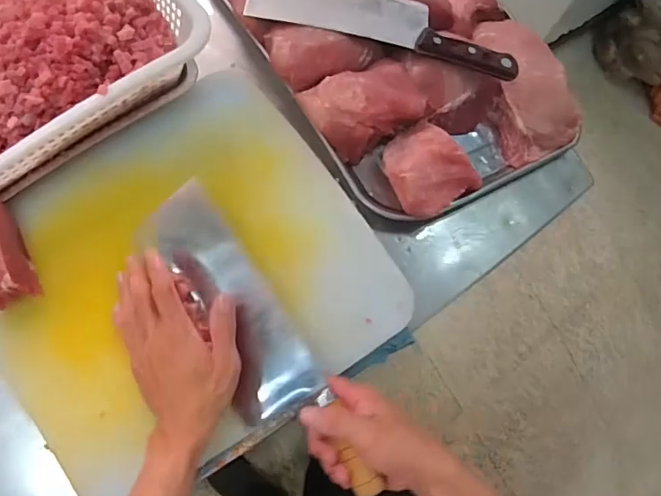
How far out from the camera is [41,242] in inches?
20.04

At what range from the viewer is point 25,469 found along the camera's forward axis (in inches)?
18.51

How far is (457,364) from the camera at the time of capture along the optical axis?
1.51m

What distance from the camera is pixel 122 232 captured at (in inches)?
20.46

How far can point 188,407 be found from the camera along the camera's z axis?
43.5cm

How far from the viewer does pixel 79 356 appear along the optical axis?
476 millimetres

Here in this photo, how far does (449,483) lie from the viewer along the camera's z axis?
1.384ft

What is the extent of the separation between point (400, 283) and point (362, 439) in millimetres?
180

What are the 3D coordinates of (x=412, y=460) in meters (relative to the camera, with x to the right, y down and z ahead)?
(0.075, 0.172, 0.429)

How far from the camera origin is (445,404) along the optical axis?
1.45 meters

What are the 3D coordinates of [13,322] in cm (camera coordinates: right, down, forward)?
(-32.2, 7.0, 48.9)

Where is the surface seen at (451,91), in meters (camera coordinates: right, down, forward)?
(0.143, -0.179, 0.598)

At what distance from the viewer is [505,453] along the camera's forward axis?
144.4 centimetres

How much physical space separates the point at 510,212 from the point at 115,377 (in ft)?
1.57
